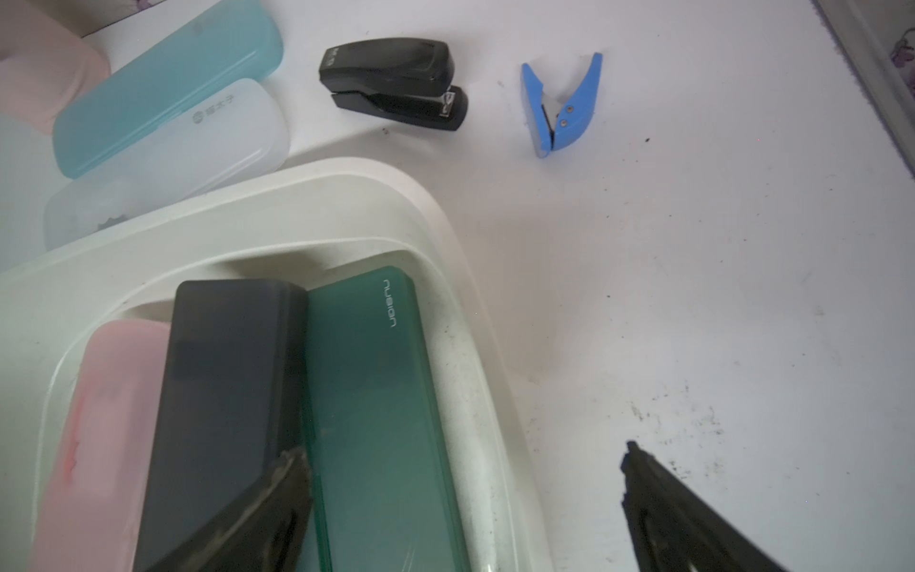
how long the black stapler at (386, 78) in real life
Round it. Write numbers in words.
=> ten centimetres
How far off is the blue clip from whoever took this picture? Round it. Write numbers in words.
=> twenty centimetres
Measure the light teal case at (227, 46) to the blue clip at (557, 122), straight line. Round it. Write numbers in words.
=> twenty-nine centimetres
